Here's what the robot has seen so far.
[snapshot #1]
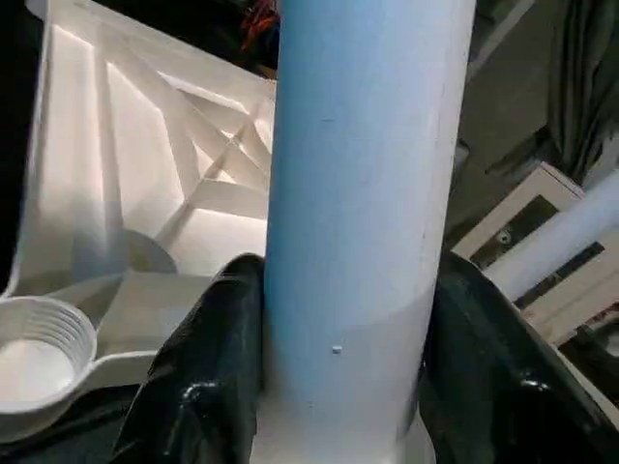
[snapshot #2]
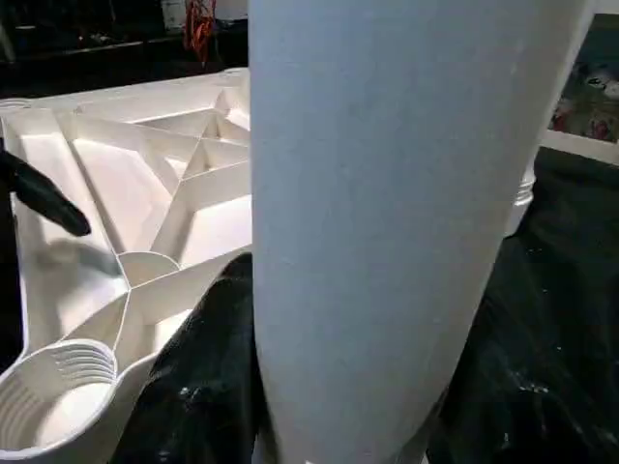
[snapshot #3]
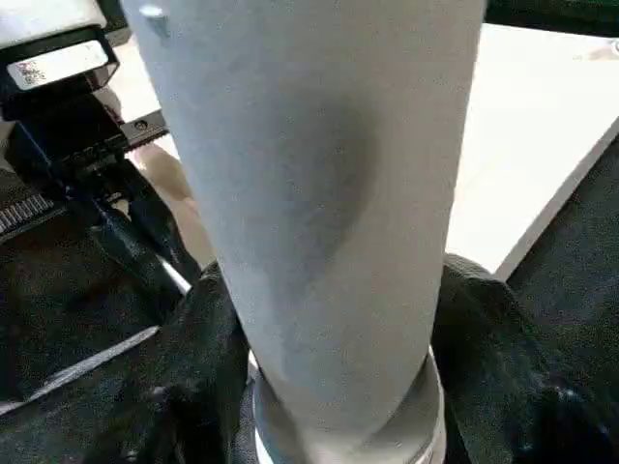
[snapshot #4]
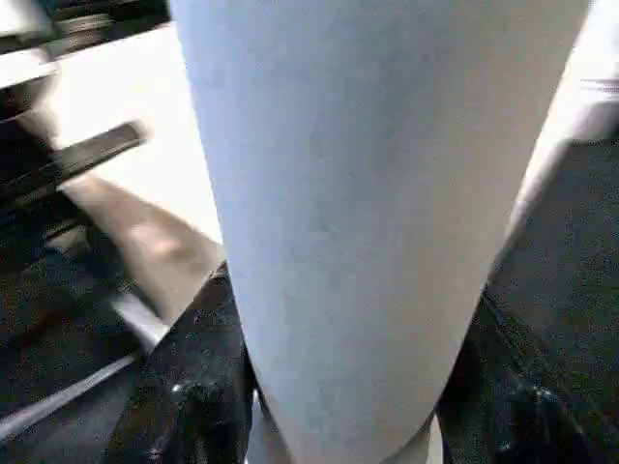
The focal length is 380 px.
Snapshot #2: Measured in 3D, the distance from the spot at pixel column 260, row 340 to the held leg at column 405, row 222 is 3.5 cm.
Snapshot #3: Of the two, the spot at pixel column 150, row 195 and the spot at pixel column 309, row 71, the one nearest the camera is the spot at pixel column 309, row 71.
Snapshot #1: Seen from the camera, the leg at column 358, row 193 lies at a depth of 7.1 cm.
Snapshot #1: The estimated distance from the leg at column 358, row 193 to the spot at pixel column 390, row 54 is 2.5 cm.
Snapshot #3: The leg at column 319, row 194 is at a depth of 4.8 cm.
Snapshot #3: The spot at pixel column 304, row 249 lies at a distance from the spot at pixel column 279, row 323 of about 1.8 cm.
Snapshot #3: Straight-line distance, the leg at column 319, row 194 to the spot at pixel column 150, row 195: 15.9 cm.
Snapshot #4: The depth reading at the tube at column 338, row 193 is 5.0 cm.
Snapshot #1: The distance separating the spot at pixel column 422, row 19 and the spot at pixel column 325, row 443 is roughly 8.4 cm.
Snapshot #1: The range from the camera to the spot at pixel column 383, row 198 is 7.1 cm.
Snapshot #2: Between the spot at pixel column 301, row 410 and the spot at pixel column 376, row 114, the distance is 5.1 cm.
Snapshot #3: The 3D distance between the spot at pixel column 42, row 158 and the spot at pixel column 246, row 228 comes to 15.6 cm.
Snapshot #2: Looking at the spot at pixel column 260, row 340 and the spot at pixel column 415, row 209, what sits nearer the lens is the spot at pixel column 415, row 209.
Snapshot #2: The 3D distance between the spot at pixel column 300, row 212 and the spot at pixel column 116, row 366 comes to 16.9 cm.
